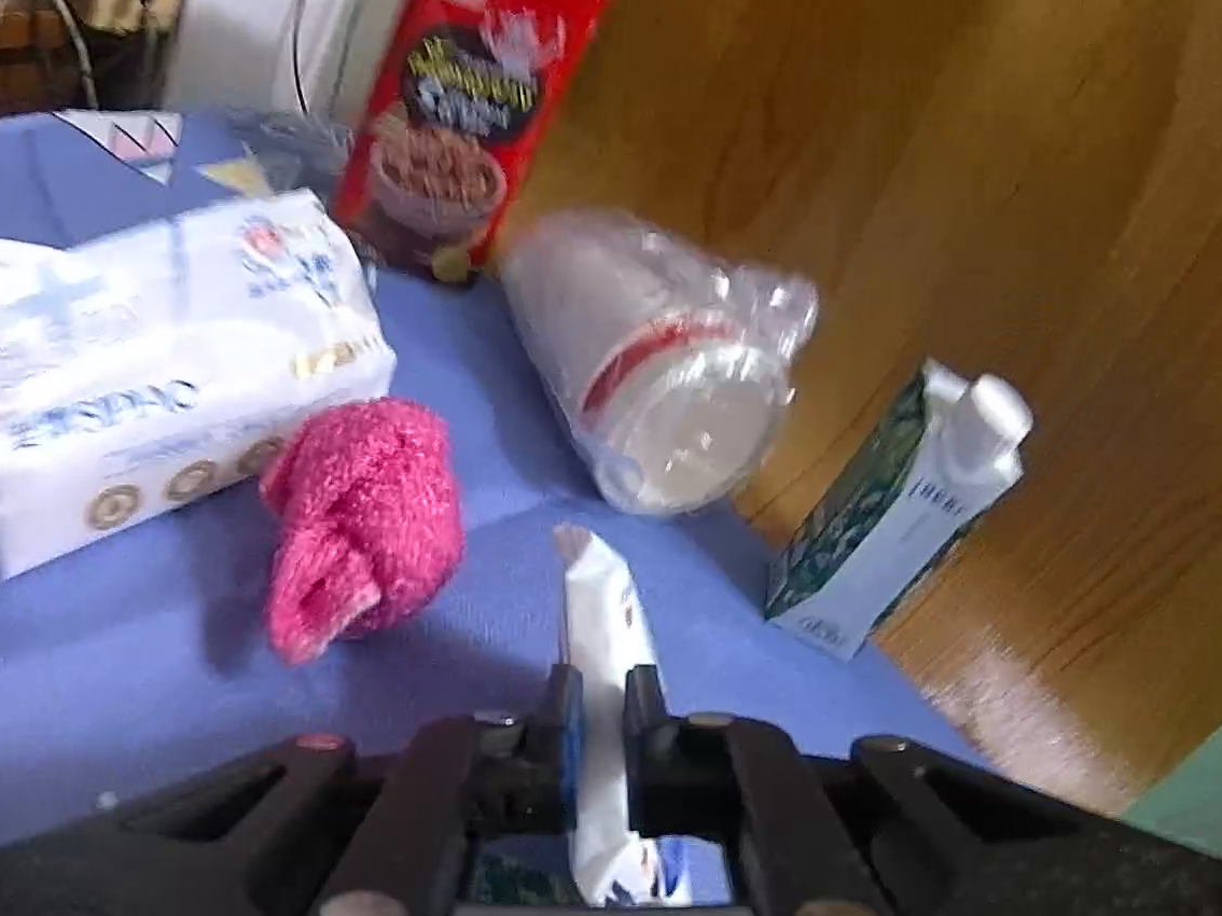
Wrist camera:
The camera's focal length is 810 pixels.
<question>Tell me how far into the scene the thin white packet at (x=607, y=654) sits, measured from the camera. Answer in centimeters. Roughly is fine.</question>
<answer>The thin white packet at (x=607, y=654) has a depth from the camera of 13 cm.</answer>
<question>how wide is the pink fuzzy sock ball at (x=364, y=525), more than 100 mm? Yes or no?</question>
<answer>no</answer>
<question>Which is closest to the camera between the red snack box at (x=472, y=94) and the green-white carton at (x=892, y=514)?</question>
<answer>Out of the red snack box at (x=472, y=94) and the green-white carton at (x=892, y=514), closest to the camera is the green-white carton.</answer>
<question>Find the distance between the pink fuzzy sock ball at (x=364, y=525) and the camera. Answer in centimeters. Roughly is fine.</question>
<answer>In this image, the depth of the pink fuzzy sock ball at (x=364, y=525) is roughly 19 cm.</answer>
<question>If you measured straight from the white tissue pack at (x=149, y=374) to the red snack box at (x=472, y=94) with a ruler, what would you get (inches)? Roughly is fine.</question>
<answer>The Euclidean distance from the white tissue pack at (x=149, y=374) to the red snack box at (x=472, y=94) measures 9 in.</answer>
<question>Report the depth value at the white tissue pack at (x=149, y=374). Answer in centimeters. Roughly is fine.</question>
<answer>The distance between the lens and the white tissue pack at (x=149, y=374) is 19 cm.</answer>
